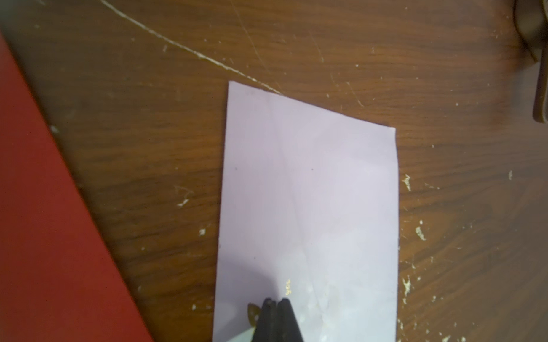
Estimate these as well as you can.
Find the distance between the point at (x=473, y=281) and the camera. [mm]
Approximately 163 millimetres.
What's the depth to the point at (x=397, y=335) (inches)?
Approximately 4.9 inches.
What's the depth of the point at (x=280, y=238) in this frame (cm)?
Approximately 9.8 centimetres.
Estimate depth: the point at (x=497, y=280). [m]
Approximately 0.179 metres.
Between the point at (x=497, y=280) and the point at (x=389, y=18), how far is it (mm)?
Approximately 235 millimetres.
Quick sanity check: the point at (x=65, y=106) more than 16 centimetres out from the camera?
No.
